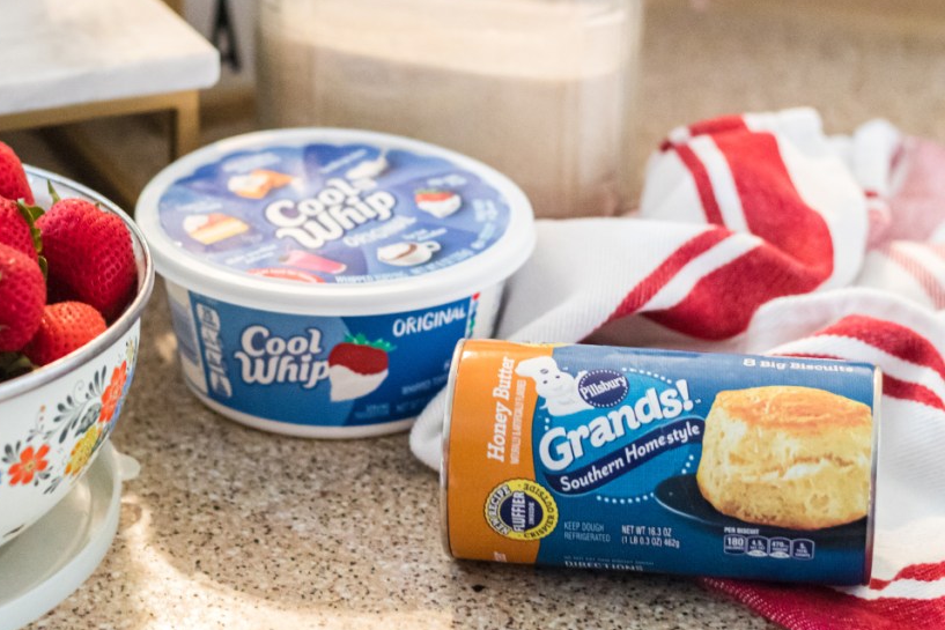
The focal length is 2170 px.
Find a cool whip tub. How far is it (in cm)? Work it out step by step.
Pixel: (329, 271)
Edge pixels: (168, 289), (531, 250)
Size in the image = √((531 - 168)² + (289 - 250)²) = 365 px
Physical size ≈ 13.6 cm
Depth = focal length × physical size / size in the image = 2170 × 13.6 / 365 = 80.9 cm
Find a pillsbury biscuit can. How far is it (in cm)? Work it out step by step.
Pixel: (662, 460)
Edge pixels: (445, 446), (872, 474)
Size in the image = √((872 - 445)² + (474 - 446)²) = 428 px
Physical size ≈ 14.0 cm
Depth = focal length × physical size / size in the image = 2170 × 14.0 / 428 = 71.0 cm
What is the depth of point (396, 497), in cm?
78.2
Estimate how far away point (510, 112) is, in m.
0.91
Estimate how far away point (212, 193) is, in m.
0.85
